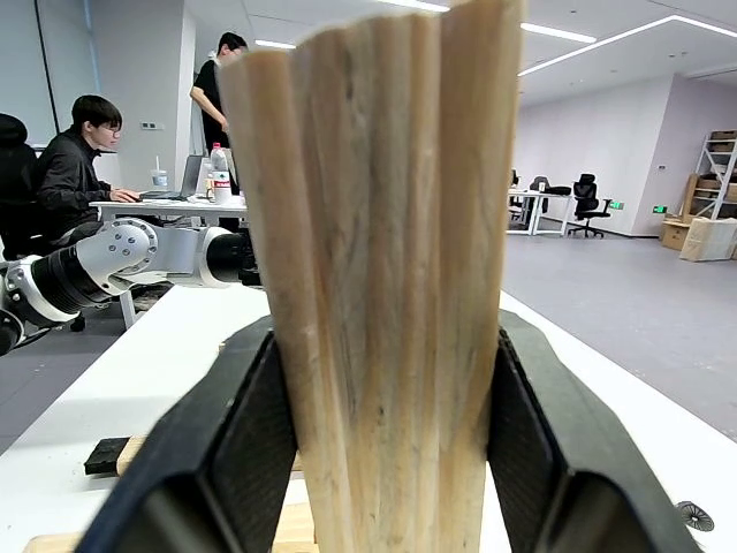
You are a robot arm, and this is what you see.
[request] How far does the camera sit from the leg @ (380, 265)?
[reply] Looks like 2.6 inches.
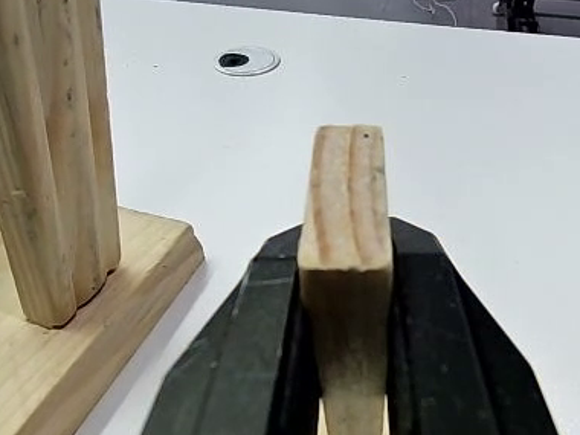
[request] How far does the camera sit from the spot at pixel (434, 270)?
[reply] Looks like 2.8 inches.
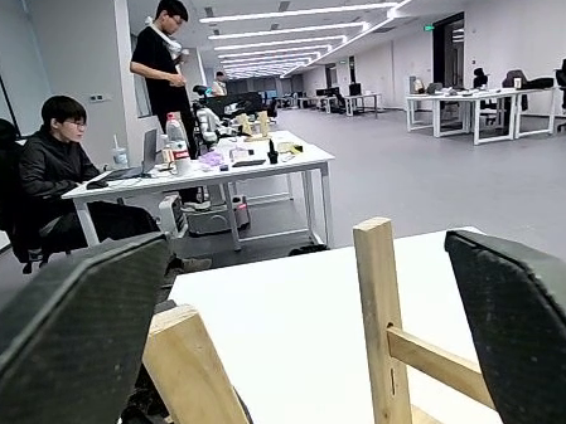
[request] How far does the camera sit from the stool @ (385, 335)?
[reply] Looks like 11.1 inches.
